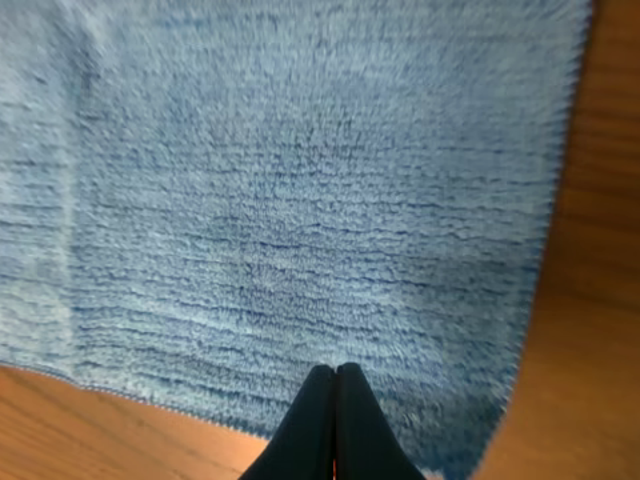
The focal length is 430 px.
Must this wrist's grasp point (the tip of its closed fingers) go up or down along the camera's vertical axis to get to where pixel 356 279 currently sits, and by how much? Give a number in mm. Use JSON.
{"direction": "up", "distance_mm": 23}

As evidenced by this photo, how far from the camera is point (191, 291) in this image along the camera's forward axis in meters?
0.145

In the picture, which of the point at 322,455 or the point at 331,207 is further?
the point at 331,207

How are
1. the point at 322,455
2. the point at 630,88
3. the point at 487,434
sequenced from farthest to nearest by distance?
the point at 487,434 > the point at 630,88 > the point at 322,455

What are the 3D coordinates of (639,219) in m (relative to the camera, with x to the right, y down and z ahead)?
(0.080, -0.005, 0.105)

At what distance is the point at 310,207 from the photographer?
129 millimetres

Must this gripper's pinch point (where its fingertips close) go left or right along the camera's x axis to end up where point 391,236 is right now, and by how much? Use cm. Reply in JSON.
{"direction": "right", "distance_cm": 1.8}

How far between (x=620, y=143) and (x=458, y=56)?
0.150ft

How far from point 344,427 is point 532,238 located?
0.073 metres

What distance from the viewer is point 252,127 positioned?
129mm

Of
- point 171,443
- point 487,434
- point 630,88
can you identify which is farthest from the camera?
point 171,443

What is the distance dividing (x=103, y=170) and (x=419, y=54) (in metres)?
0.108

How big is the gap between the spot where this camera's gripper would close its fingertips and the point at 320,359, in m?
0.039

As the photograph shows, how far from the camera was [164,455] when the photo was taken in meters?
0.161

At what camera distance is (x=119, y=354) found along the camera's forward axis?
0.513 feet

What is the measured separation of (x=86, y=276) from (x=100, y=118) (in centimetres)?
5.5

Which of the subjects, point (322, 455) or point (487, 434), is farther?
point (487, 434)

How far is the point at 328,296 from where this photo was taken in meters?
0.131

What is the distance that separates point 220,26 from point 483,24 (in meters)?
0.073

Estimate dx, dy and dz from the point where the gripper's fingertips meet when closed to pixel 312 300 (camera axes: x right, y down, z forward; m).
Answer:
(-0.005, -0.016, 0.038)

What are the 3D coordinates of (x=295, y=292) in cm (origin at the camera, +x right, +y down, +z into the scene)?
(-0.7, 1.6, 13.4)

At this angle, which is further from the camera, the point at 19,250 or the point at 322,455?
the point at 19,250

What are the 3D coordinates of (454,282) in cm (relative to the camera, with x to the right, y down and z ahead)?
(3.7, 1.2, 11.9)

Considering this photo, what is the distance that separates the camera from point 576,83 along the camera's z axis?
0.343 feet

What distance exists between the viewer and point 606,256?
10.8cm

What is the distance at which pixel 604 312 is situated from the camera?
110 mm

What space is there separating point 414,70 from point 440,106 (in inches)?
0.46
